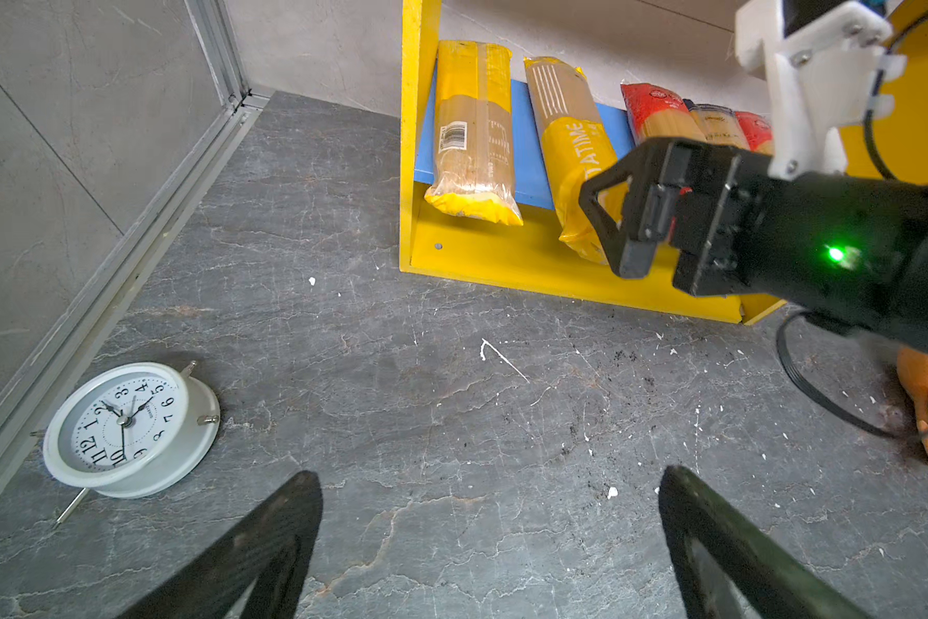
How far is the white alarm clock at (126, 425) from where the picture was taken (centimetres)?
25.1
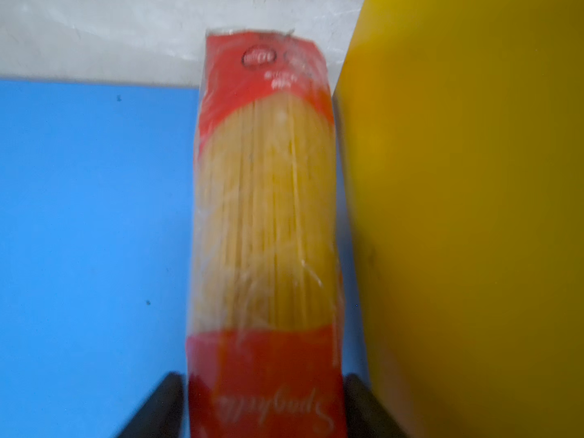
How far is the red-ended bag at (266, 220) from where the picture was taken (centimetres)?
9.6
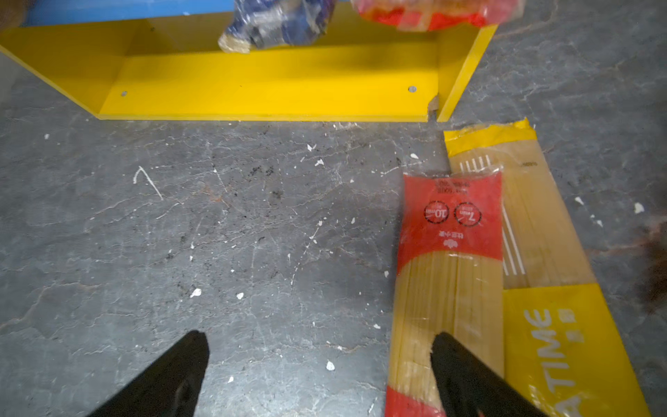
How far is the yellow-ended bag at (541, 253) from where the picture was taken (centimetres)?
19.8
